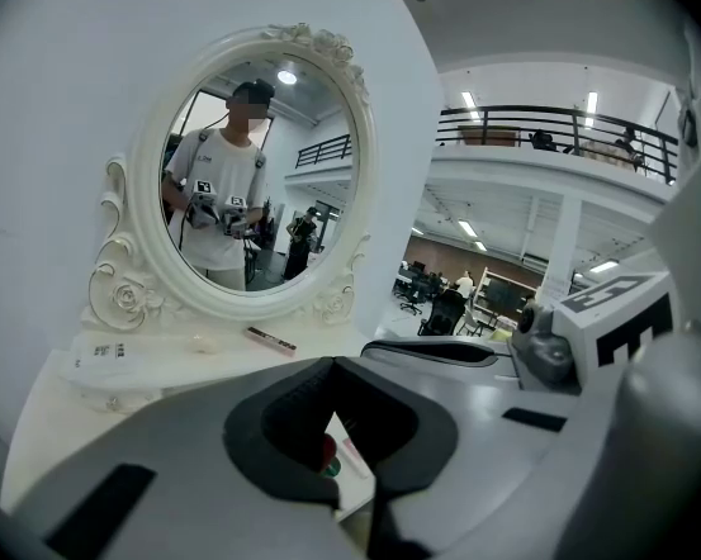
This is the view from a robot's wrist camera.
camera-to-pixel (489, 226) distance (meters) = 3.941
nearest to cam (pixel (475, 193)|pixel (372, 178)) = pixel (372, 178)
pixel (489, 371) vs pixel (502, 286) nearer camera = pixel (489, 371)
pixel (421, 195) distance to camera (meters) = 0.797
pixel (328, 368) depth from viewpoint (meters) = 0.101
